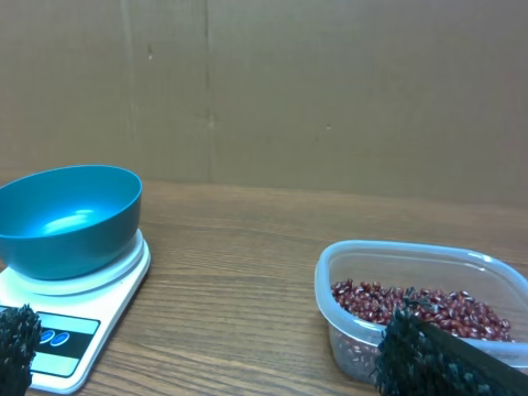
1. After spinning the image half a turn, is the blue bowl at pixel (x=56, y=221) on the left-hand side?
no
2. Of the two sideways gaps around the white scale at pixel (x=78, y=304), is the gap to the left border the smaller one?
yes
